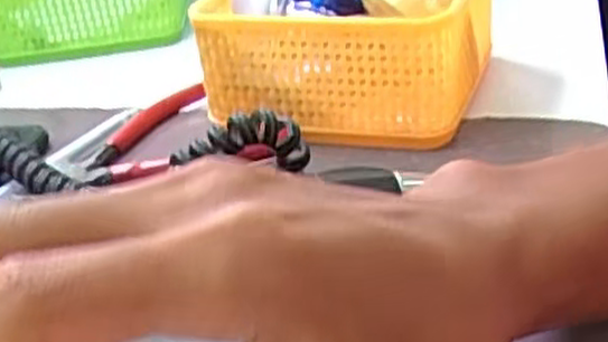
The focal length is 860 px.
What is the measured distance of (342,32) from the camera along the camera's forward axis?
382mm

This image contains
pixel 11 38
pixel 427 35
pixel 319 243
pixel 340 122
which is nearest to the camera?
pixel 319 243

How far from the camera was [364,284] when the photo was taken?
0.599ft

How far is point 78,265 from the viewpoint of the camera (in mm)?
157

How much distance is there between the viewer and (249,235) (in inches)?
6.68

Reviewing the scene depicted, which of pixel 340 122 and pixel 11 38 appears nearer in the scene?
pixel 340 122

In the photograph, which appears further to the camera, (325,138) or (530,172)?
(325,138)

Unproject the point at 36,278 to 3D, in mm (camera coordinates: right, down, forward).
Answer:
(-47, 19, 153)

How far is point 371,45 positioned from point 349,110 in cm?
3.6

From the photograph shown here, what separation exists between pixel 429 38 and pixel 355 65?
38mm

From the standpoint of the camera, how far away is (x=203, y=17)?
0.403m

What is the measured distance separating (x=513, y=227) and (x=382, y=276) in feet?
0.186

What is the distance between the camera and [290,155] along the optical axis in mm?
357

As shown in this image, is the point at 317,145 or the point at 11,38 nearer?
the point at 317,145

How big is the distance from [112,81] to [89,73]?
0.016m

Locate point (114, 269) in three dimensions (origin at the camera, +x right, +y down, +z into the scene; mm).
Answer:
(-34, 18, 159)

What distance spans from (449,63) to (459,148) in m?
0.043

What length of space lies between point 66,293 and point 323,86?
0.261 m

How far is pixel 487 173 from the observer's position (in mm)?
255

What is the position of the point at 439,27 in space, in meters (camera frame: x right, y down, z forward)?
(0.058, -0.062, 0.366)

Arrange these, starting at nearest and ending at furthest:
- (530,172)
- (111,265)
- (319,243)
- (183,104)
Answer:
(111,265) < (319,243) < (530,172) < (183,104)

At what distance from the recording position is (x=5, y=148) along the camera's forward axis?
1.322 ft

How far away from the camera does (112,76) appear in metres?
0.569
